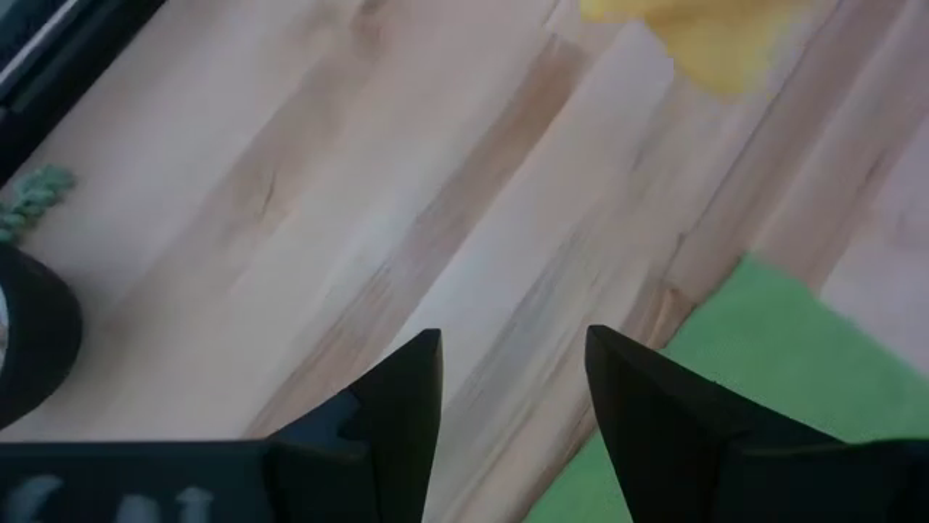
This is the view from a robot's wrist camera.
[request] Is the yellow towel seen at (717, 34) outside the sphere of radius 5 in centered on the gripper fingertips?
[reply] yes
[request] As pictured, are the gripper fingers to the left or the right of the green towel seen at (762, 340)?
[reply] left
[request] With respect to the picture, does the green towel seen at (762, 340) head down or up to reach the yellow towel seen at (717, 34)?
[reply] up
